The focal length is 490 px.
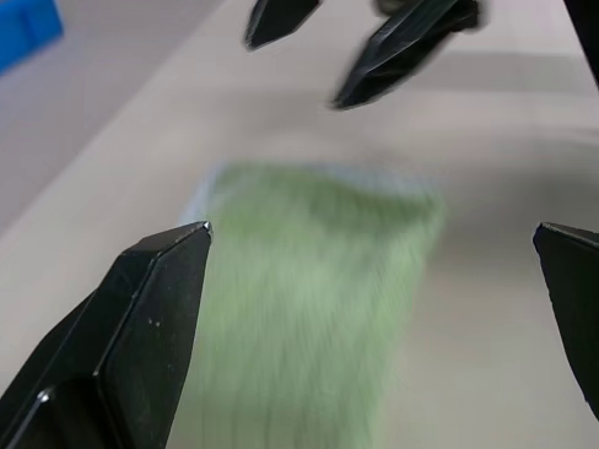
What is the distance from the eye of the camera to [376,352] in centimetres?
22.1

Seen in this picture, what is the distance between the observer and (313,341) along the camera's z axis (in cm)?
22.6

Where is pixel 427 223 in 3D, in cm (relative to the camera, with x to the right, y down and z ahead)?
(7.4, 0.0, 27.7)

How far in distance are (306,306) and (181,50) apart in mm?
349

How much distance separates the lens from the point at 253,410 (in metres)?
0.204

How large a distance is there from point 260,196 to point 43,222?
141 mm

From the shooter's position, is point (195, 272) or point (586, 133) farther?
point (586, 133)

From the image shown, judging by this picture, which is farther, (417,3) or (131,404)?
(417,3)

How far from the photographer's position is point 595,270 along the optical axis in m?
0.078

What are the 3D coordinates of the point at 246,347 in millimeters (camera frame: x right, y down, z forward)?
(-24, 57, 226)

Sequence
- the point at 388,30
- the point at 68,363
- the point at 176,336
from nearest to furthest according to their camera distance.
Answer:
the point at 68,363 → the point at 176,336 → the point at 388,30

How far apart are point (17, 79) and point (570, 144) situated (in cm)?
49.0

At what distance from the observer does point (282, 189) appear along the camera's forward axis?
1.006ft

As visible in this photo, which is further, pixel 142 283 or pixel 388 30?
pixel 388 30

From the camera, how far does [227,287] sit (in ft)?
0.828

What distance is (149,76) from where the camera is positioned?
0.453 m

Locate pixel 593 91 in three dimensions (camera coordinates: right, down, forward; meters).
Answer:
(0.239, -0.109, 0.373)

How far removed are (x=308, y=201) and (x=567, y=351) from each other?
218mm

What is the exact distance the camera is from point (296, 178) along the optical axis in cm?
31.4

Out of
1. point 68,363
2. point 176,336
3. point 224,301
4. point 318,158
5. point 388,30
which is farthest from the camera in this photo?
point 318,158

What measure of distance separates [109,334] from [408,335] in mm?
183

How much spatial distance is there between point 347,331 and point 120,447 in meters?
0.171

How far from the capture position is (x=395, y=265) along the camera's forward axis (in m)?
0.257
